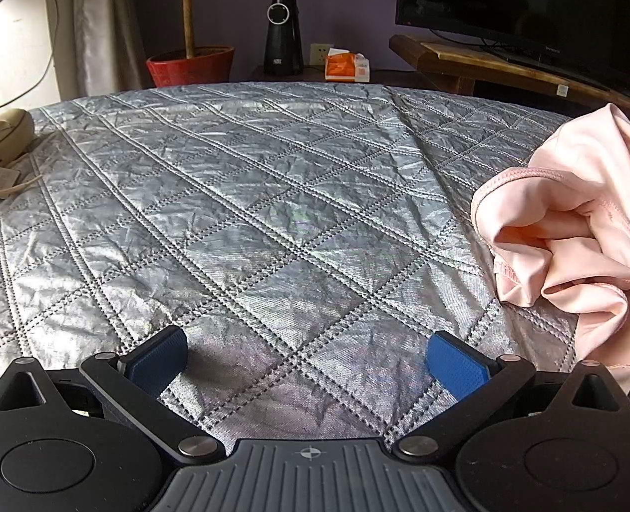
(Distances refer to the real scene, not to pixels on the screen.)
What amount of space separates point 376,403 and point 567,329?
0.113 metres

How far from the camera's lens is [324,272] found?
0.569 feet

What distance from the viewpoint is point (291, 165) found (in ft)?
0.831

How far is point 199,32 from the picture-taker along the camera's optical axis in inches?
34.18

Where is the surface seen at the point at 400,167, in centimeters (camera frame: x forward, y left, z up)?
(25.7, -6.6, 6.8)

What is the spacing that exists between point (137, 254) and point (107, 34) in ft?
2.812

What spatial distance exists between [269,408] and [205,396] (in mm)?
25

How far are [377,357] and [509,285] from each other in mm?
77

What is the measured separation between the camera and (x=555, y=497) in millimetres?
36

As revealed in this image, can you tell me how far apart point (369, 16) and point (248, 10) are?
0.364 meters

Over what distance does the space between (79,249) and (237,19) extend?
3.249 feet

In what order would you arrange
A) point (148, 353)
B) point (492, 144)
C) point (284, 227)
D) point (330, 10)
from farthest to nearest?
point (330, 10), point (492, 144), point (284, 227), point (148, 353)

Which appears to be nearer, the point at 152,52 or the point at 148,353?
the point at 148,353

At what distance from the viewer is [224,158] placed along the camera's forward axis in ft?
0.858

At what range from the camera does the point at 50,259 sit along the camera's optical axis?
165 millimetres

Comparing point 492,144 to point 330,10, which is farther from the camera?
point 330,10

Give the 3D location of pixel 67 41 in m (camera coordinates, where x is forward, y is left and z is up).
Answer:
(0.612, 0.645, 0.556)

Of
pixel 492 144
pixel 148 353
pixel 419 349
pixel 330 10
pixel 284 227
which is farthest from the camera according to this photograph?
pixel 330 10

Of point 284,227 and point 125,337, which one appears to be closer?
point 125,337

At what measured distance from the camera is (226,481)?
0.163 feet

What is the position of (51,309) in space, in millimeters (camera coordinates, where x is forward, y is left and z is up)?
(142, 136, -29)

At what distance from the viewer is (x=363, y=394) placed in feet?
0.414

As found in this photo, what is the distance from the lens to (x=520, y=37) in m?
0.668
